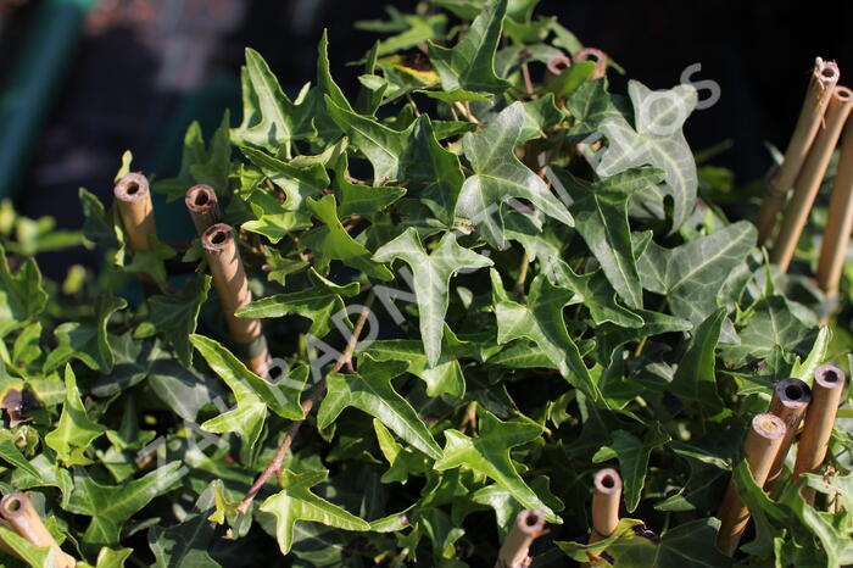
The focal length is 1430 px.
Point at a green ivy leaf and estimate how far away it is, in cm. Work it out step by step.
Pixel: (656, 143)
Endpoints: (635, 81), (681, 224)
Apparent span = √((681 - 635)² + (224 - 81)²) = 150 px
True span ≈ 6.1 cm
Distance from the camera = focal length · true span / apparent span = 1430 · 6.1 / 150 = 58.2 cm
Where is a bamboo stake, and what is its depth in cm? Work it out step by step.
Pixel: (797, 145)
Endpoints: (758, 243), (831, 62)
Apparent span = √((831 - 758)² + (243 - 62)²) = 195 px
True span ≈ 8.2 cm
Distance from the camera = focal length · true span / apparent span = 1430 · 8.2 / 195 = 60.1 cm
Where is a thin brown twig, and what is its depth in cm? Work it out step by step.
Pixel: (307, 410)
Endpoints: (241, 512), (375, 295)
Apparent span = √((375 - 241)² + (512 - 295)²) = 255 px
True span ≈ 9.7 cm
Distance from the camera = focal length · true span / apparent span = 1430 · 9.7 / 255 = 54.4 cm
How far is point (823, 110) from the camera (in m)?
0.586
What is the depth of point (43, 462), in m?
0.549
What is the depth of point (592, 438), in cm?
56.2
